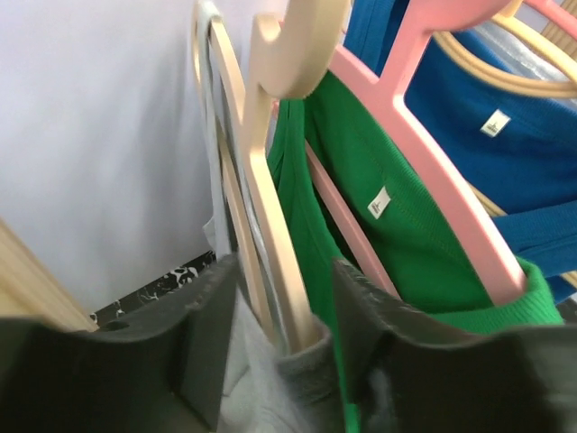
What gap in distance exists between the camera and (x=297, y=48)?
0.278 feet

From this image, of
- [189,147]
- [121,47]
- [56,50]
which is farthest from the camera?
[189,147]

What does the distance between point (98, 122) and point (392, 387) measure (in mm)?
366

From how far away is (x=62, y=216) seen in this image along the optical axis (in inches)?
15.29

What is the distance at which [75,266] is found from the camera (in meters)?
0.46

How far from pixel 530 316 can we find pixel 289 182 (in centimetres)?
18.5

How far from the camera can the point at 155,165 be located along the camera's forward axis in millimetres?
424

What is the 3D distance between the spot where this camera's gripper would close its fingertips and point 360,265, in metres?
0.12

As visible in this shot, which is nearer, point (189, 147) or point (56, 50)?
point (56, 50)

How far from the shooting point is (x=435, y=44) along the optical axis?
0.817 ft

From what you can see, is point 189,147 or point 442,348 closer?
point 442,348

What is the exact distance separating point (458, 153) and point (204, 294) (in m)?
0.24

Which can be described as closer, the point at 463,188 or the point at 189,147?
the point at 463,188

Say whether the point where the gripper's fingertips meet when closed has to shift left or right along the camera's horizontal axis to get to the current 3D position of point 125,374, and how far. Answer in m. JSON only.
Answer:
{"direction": "left", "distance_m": 0.021}

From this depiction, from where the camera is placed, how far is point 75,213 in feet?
1.30

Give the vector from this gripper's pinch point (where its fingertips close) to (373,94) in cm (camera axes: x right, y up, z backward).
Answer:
(4.7, 8.7, -4.0)

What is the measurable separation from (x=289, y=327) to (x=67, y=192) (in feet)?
1.15

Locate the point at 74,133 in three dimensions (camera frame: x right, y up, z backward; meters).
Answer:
(-0.205, 0.082, -0.331)

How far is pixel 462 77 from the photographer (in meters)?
0.25

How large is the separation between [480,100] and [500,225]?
0.293 ft

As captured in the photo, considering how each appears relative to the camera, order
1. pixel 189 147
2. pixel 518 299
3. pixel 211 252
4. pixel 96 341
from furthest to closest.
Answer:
pixel 211 252 > pixel 189 147 > pixel 518 299 > pixel 96 341

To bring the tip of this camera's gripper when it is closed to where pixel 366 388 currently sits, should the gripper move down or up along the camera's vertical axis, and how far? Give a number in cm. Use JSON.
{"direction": "down", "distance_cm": 2.0}

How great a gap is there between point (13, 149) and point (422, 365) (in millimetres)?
376

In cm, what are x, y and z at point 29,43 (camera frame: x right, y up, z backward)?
(-19.6, 13.2, -26.2)

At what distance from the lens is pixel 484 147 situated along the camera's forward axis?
0.845 ft

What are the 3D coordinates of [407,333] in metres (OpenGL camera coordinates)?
(0.024, -0.023, -0.071)

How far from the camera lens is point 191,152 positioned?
448 millimetres
